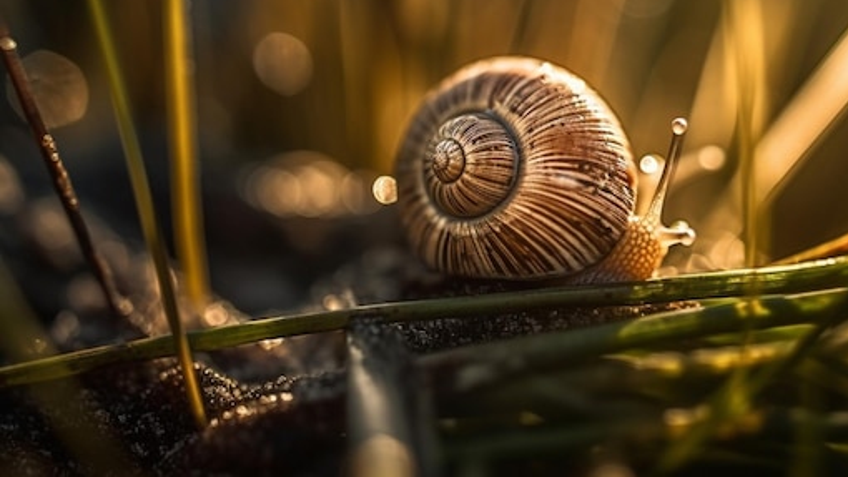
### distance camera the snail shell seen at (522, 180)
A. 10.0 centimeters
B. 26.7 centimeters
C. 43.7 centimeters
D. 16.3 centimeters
D. 16.3 centimeters

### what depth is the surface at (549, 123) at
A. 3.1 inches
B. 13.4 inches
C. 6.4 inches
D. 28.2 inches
C. 6.4 inches

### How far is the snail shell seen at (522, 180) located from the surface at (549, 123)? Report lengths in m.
0.006 meters

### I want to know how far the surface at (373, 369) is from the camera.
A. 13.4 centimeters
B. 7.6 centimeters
A. 13.4 centimeters

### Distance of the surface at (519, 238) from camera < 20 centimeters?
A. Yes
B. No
A. Yes

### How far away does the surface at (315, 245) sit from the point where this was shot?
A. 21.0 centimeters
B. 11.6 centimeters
A. 21.0 centimeters

